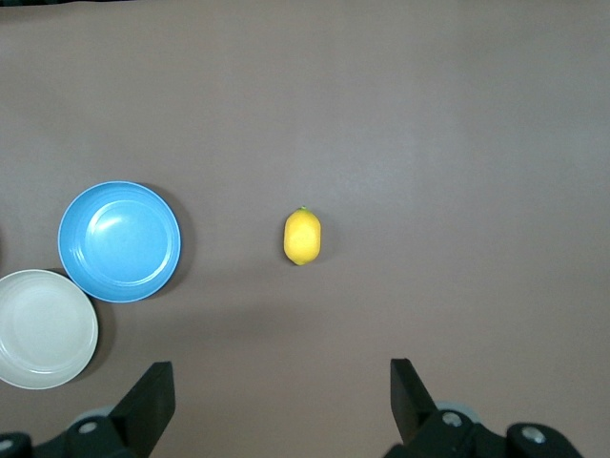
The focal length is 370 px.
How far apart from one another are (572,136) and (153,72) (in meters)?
0.712

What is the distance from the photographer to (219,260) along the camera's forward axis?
621 millimetres

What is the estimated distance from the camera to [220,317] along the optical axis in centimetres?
62.5

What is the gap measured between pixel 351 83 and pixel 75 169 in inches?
18.94

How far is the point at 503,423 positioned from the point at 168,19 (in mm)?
895

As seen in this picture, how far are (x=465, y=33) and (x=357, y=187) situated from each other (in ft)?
1.027

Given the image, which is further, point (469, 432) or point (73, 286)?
point (73, 286)

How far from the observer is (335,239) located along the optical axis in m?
0.623

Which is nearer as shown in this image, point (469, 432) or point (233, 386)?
point (469, 432)

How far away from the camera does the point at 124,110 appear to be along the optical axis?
608 mm

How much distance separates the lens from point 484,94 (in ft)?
2.019

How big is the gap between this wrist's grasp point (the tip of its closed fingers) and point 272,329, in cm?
47.9

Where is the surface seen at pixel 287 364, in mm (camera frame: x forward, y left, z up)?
(631, 34, -230)

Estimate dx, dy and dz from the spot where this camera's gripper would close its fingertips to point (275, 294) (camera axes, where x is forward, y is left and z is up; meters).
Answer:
(0.461, 0.042, -0.048)

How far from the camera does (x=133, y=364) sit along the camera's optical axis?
2.052ft

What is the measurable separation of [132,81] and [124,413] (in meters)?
0.623

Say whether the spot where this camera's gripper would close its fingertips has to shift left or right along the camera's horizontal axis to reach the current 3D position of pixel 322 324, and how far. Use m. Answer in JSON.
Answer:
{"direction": "right", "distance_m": 0.037}

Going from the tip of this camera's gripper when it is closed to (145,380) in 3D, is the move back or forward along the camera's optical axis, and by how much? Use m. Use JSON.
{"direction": "back", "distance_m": 0.033}

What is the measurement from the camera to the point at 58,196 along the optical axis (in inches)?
24.08

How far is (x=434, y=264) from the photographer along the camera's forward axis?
62.7cm

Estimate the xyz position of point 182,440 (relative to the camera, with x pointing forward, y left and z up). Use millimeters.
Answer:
(633, 216, -363)

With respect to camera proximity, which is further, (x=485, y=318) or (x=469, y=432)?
(x=485, y=318)

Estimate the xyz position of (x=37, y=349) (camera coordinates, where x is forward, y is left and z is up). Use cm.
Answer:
(60.5, 44.7, -19.7)

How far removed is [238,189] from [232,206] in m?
0.031

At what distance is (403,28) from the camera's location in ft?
1.997
